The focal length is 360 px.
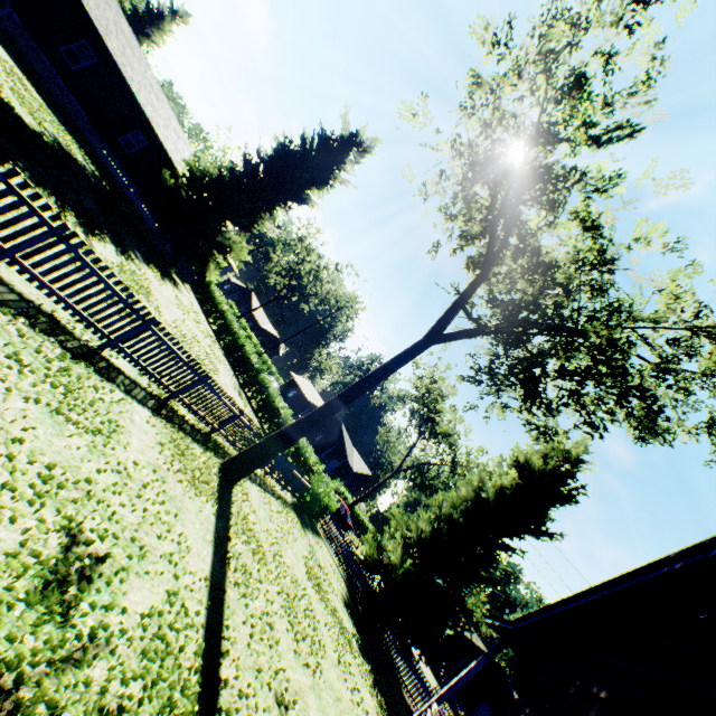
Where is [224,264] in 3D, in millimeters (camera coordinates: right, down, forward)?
(-11717, -8187, 31375)

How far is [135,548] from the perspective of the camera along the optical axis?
17.5 ft

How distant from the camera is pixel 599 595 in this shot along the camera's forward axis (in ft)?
16.7

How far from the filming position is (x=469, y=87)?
16625mm

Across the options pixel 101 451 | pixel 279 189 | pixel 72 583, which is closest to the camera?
pixel 72 583

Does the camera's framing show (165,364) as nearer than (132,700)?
No

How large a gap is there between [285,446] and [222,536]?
3.50 metres

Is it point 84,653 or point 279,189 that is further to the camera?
point 279,189

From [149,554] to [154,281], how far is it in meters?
17.1

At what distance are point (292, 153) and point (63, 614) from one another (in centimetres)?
3009

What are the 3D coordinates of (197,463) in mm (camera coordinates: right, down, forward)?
(-4285, 2822, 9555)

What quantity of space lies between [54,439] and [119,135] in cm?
2907

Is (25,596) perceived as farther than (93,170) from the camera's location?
No

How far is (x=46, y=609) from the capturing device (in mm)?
3523

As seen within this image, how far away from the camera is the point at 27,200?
573 cm

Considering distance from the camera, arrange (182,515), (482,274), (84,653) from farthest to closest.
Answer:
(482,274)
(182,515)
(84,653)

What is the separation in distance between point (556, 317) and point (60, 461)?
50.9 ft

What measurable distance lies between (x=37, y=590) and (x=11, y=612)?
0.98 feet

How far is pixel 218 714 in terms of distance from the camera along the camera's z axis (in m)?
4.95

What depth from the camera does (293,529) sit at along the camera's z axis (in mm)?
15836

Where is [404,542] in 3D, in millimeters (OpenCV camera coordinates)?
(2683, 10635, 20688)

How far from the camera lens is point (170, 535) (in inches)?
252

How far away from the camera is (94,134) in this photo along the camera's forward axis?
80.5 feet
